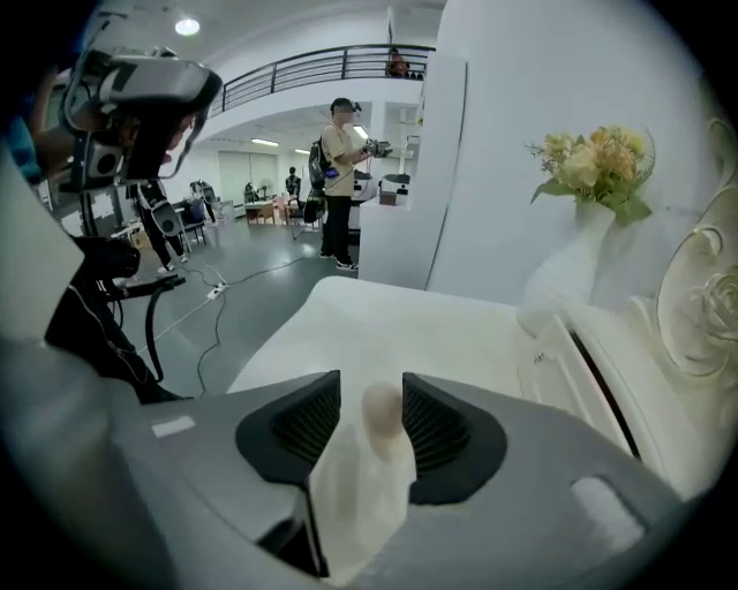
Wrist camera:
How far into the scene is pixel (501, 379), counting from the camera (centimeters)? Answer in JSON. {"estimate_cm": 14.5}
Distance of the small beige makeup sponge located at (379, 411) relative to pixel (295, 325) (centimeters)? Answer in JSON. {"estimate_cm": 13.1}
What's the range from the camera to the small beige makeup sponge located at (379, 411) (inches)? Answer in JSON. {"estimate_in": 4.8}
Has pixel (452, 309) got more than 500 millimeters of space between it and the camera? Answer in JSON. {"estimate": false}
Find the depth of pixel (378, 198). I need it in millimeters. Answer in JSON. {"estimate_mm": 1434}
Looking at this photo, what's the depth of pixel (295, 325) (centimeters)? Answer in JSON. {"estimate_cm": 19.4}
